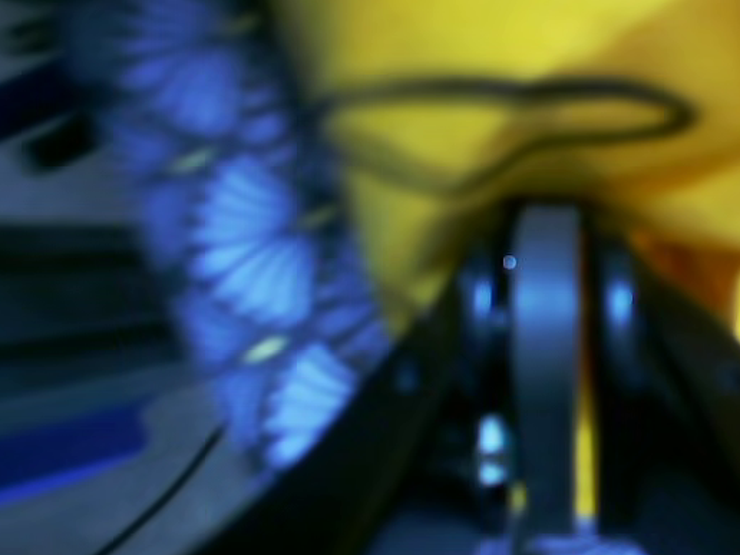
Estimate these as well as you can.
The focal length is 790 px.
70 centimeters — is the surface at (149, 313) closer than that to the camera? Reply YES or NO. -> YES
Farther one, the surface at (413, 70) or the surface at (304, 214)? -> the surface at (304, 214)
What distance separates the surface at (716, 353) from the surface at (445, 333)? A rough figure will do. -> 3 centimeters
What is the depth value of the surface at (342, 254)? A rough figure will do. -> 15 centimeters
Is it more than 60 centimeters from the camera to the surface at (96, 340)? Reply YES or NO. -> NO
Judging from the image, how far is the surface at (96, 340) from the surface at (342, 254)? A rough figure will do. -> 18 centimeters
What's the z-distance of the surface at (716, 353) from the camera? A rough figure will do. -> 8 centimeters
